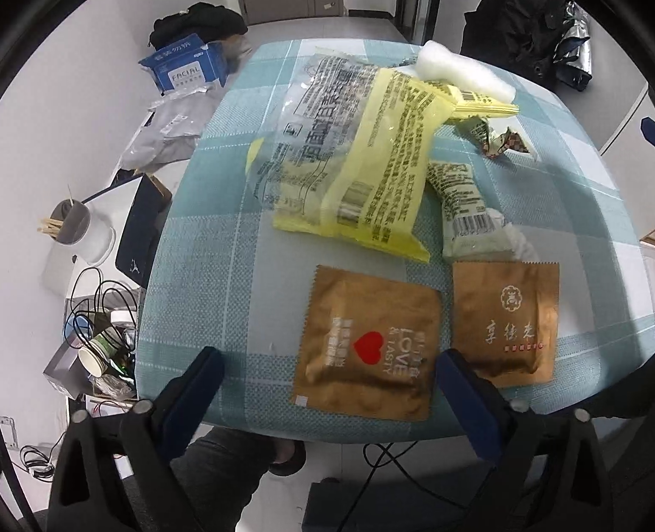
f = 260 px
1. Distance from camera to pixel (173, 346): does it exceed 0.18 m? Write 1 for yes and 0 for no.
0
